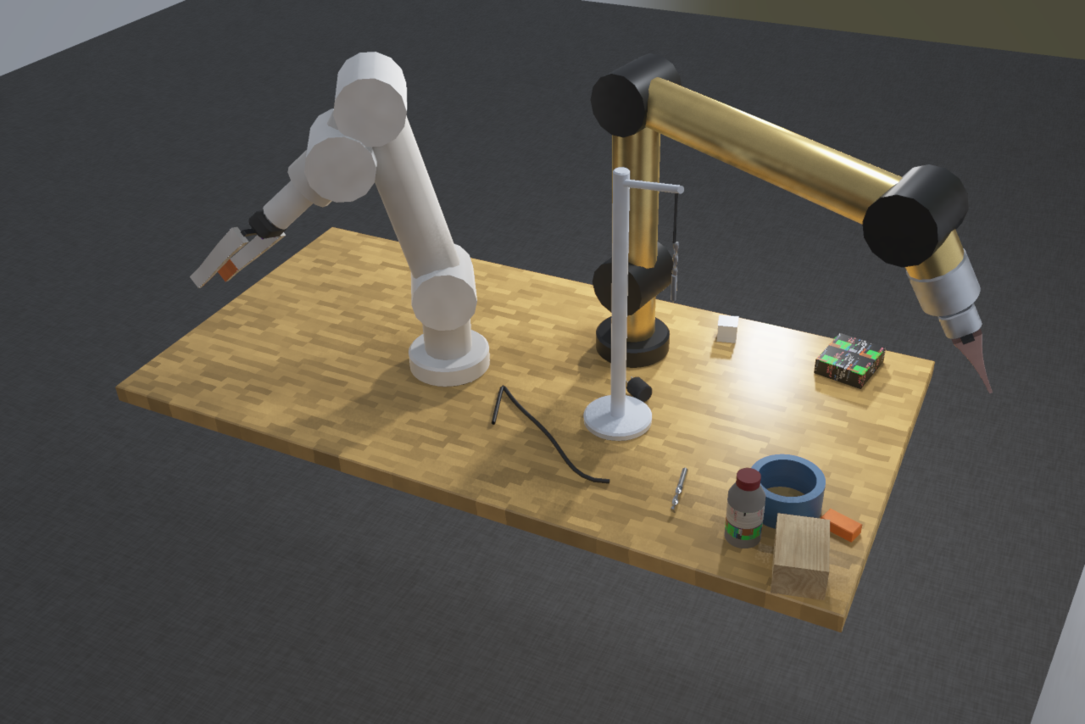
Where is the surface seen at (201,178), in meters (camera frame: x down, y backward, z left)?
(-0.735, -4.479, 1.367)

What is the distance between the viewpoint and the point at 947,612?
97.72 inches

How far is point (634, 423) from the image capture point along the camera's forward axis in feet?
5.341

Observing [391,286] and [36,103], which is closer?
[391,286]

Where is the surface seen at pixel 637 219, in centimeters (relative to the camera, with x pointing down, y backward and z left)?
(-20.9, -164.7, -14.0)

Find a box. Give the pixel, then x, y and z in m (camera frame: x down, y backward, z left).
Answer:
[849,360], at (-0.002, -1.722, -0.473)

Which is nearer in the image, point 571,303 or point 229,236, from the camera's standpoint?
point 229,236

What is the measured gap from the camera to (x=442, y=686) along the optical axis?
92.49 inches

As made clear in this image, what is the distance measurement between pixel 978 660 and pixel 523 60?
12.927 ft

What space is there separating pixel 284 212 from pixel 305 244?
2.466 m

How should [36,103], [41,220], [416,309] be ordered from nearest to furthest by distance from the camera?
[416,309], [41,220], [36,103]

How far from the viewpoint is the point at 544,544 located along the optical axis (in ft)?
8.836

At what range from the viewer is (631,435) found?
1611 mm

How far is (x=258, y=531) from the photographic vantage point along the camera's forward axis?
9.043 feet

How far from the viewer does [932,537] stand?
2681 millimetres

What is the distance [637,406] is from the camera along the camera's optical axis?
1.662m

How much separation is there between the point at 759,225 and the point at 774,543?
273.5 cm

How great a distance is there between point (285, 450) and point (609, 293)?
54.3 cm
